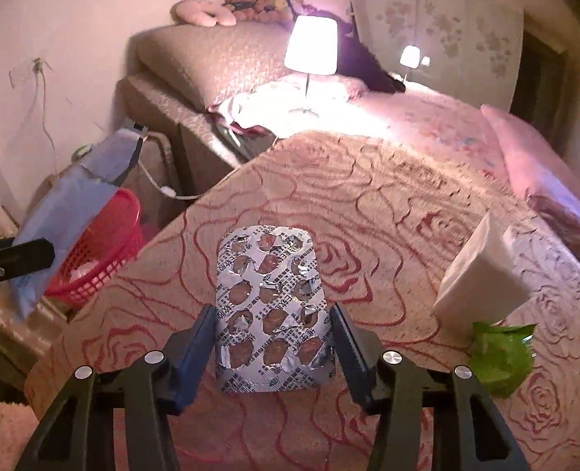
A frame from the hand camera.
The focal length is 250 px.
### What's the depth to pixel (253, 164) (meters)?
Maybe 0.249 m.

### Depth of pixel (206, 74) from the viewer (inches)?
I'd estimate 31.0 in.

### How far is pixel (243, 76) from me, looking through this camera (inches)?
Roughly 35.8 in.

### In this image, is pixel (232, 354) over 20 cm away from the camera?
no

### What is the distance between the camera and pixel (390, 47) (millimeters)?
Maybe 2444 mm.

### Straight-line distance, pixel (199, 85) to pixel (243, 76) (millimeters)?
I get 219 mm.

